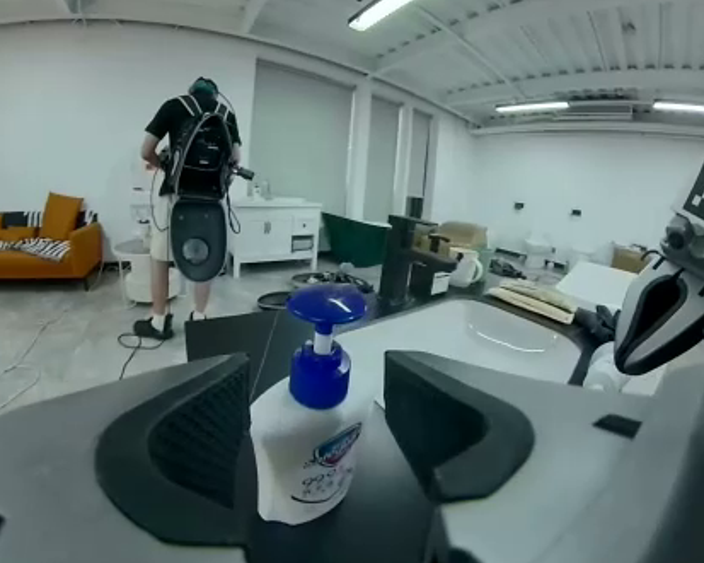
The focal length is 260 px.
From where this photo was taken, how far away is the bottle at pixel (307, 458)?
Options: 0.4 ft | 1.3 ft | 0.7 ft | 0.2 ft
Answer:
0.4 ft
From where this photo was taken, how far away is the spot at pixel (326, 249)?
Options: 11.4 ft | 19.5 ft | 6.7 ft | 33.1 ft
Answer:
11.4 ft
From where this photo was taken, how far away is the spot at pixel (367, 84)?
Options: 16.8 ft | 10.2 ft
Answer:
10.2 ft
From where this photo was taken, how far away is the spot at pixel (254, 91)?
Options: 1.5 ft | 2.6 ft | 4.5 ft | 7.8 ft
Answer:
7.8 ft
